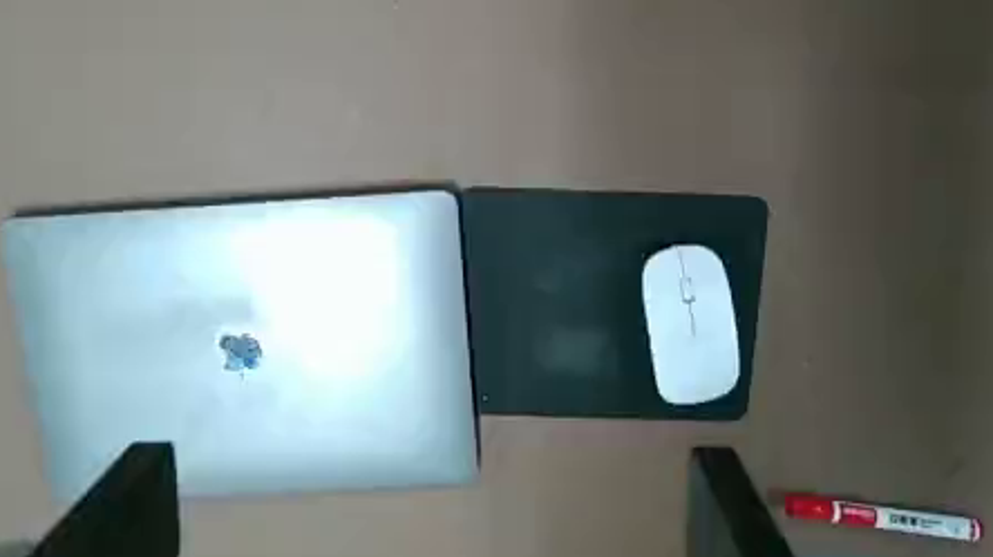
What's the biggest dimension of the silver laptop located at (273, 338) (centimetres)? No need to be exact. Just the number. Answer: 30
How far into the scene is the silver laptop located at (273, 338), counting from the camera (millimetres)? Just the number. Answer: 587
